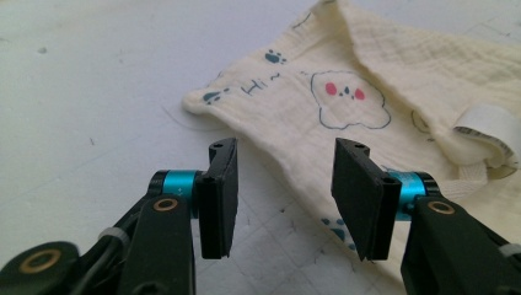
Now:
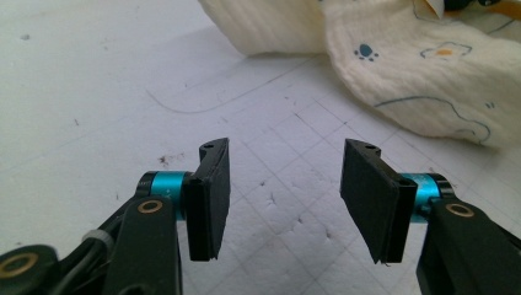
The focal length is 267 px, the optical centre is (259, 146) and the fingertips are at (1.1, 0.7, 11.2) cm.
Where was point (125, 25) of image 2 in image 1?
[141, 35]
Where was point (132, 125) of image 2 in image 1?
[147, 145]
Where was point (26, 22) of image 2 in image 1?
[43, 35]
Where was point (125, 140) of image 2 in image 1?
[141, 161]
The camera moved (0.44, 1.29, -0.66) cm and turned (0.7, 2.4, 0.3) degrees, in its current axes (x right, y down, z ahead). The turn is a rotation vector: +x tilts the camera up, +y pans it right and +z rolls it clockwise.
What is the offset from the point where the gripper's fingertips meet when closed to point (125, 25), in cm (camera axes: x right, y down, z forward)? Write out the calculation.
In image 1: (141, 35)
Lens distortion: small, but the point shifts too little to triangulate reliably
Depth ≈ 20.9 cm
Right of the camera ≈ -10.6 cm
Down from the camera ≈ -9.6 cm
Offset = (right, down, depth) - fingertips = (-10.6, -9.6, 20.9) - (1.1, 0.7, 11.2) = (-11.7, -10.3, 9.7) cm
Is that point where the fingertips would close? no
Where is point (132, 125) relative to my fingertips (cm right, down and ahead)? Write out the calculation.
In image 1: (147, 145)
Lens distortion: small
Without the rotation = (147, 145) rotated by (-0.7, -2.4, -0.3) degrees = (134, 149)
Shift in y = 149 - 125 = 24 px
Pixels from centre = 149 - 146 = 3 px
Depth = (focal length · move down - pixels from centre · move ahead) / shift = (267 · 1.29 - 3 · (-0.66)) / 24 = (344.43 - (-1.98)) / 24 = 346.41 / 24 = 14.4 cm
Right of the camera = (x - centre x) · depth / focal length = (132 - 259) · 14.4 / 267 = -6.8 cm
Down from the camera = (y - centre y) · depth / focal length = (125 - 146) · 14.4 / 267 = -1.1 cm
Offset = (right, down, depth) - fingertips = (-6.8, -1.1, 14.4) - (1.1, 0.7, 11.2) = (-7.9, -1.8, 3.2) cm
Is that point where the fingertips would close? no
